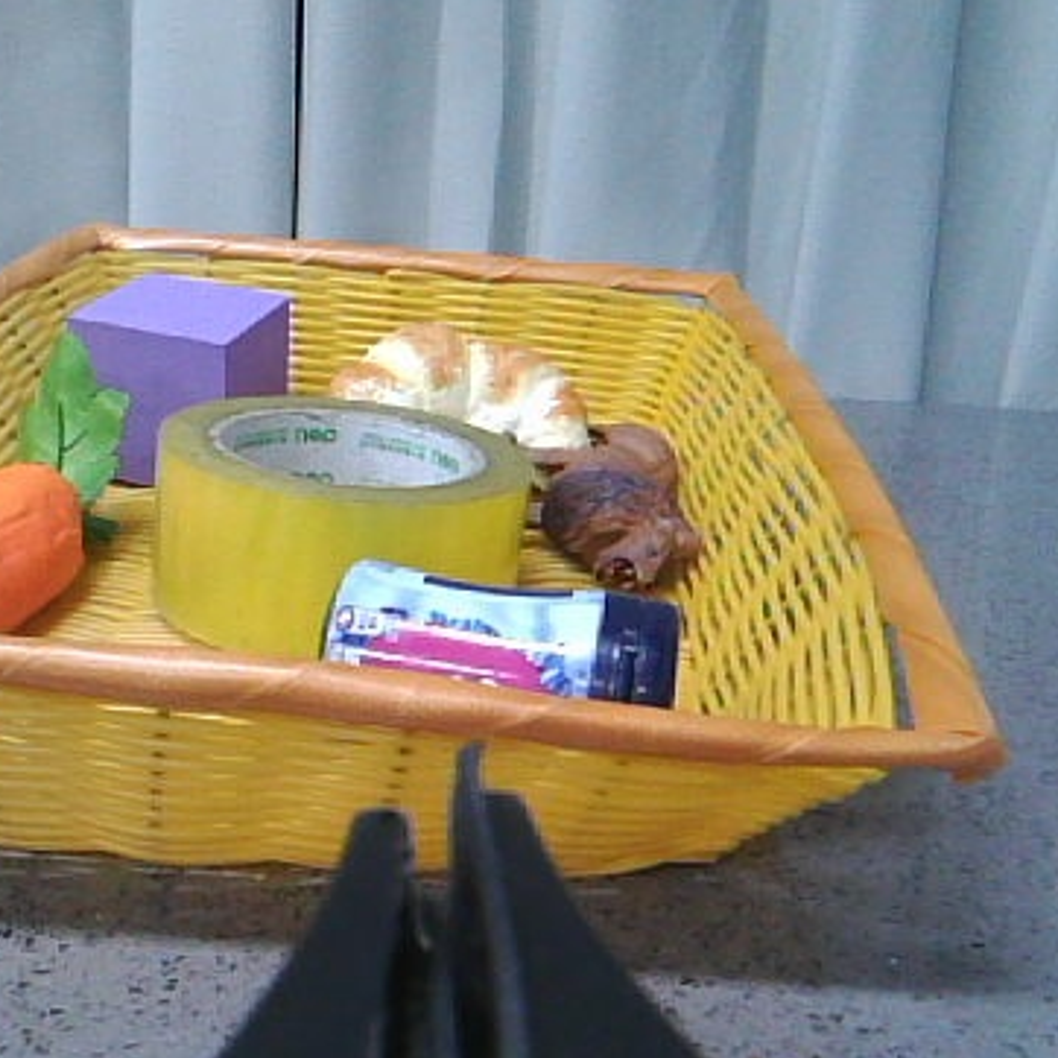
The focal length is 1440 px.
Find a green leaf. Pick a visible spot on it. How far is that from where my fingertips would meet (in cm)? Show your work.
Where the fingertips would meet: at (451, 916), depth ≈ 11.7 cm
Green leaf: at (77, 419), depth ≈ 46.2 cm
Forward = object depth − fingertip depth = 46.2 − 11.7 = 34.5 cm
Right of the fingertips ≈ -11.1 cm
Down from the fingertips ≈ -6.5 cm
Total distance = √(forward² + right² + down²) = √(34.5² + (-11.1)² + (-6.5)²) = 36.8 cm
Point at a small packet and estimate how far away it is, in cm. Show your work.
Pixel: (504, 644)
Edge pixels: (330, 611), (675, 655)
Span in pixels = √((675 − 330)² + (655 − 611)²) = 348 px
True span ≈ 7.7 cm
Depth = focal length × true span ÷ span in pixels = 1440 × 7.7 ÷ 348 = 31.9 cm
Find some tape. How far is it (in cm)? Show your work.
Pixel: (337, 521)
Edge pixels: (156, 514), (520, 544)
Span in pixels = √((520 − 156)² + (544 − 514)²) = 365 px
True span ≈ 10.3 cm
Depth = focal length × true span ÷ span in pixels = 1440 × 10.3 ÷ 365 = 40.6 cm
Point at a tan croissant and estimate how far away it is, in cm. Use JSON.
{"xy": [460, 381], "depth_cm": 51.5}
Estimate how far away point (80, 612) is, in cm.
42.2
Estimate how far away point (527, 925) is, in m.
0.09
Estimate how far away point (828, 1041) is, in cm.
27.3
